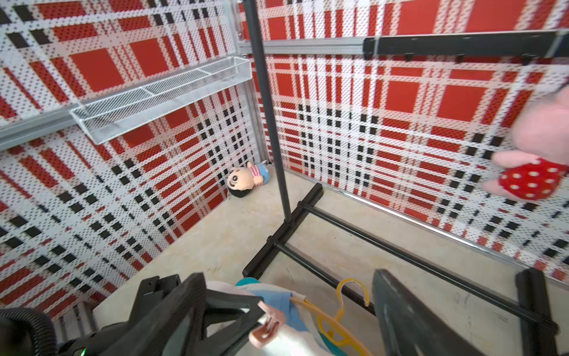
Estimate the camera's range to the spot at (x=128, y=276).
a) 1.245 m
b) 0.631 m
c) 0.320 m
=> b)
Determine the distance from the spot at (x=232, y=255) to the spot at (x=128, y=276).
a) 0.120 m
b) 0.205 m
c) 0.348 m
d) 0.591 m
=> c)
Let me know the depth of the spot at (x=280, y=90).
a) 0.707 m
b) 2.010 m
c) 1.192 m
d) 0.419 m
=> a)
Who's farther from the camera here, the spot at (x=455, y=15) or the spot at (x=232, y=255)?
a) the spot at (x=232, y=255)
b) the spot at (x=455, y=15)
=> a)
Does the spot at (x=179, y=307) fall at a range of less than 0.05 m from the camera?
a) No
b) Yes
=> a)
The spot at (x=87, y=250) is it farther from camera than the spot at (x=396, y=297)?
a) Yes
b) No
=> a)
